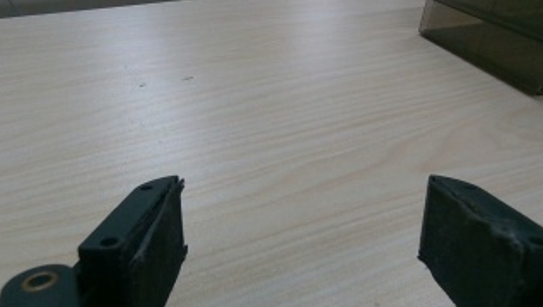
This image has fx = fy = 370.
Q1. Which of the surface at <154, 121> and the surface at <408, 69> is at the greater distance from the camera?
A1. the surface at <408, 69>

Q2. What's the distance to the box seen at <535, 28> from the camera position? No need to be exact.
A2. 27 centimetres

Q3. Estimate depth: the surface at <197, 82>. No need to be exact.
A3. 28 centimetres

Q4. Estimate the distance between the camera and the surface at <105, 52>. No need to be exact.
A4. 32 centimetres

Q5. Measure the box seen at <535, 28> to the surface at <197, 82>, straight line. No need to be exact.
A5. 25 centimetres

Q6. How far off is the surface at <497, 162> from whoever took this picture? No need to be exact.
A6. 21 centimetres

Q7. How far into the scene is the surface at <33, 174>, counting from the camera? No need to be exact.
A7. 19 centimetres

